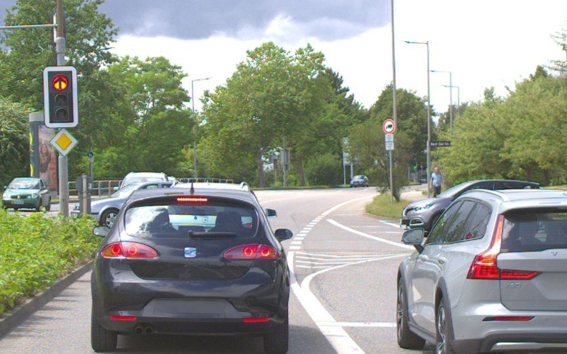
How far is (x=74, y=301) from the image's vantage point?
2170cm

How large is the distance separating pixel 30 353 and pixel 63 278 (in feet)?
19.2

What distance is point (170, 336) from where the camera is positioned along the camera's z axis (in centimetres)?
1447

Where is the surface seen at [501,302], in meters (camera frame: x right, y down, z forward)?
(1.51, 0.86, 12.20)

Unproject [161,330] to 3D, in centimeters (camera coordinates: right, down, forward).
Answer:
(-102, 128, 1462)

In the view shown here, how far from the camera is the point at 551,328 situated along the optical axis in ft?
39.5

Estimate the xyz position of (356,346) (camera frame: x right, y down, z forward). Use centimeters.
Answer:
(70, 159, 1664)

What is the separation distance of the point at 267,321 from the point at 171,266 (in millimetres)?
928

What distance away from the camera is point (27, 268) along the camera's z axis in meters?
19.9

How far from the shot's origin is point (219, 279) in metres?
14.5

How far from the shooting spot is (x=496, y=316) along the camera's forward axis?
12245 mm

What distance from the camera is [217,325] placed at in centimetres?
1437

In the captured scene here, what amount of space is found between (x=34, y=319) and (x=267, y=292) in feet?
14.9

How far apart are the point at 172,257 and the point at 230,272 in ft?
1.66

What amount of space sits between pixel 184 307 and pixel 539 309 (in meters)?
3.52

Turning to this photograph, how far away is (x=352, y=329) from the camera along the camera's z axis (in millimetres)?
18559

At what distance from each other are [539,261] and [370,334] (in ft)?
20.0

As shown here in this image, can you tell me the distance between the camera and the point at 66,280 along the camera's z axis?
21.2 metres
